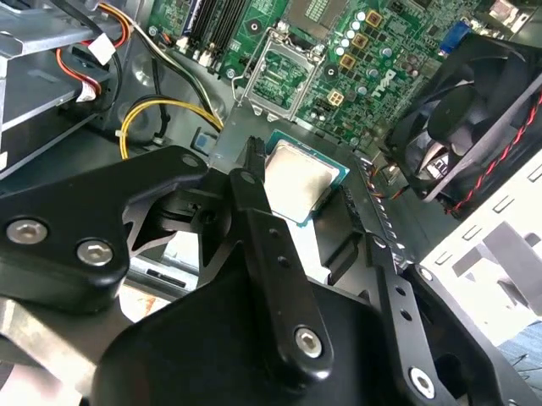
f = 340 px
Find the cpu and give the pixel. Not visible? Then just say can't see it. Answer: (301, 178)
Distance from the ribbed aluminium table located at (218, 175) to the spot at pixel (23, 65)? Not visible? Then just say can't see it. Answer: can't see it
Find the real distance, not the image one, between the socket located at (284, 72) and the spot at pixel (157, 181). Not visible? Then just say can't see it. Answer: approx. 23.4 cm
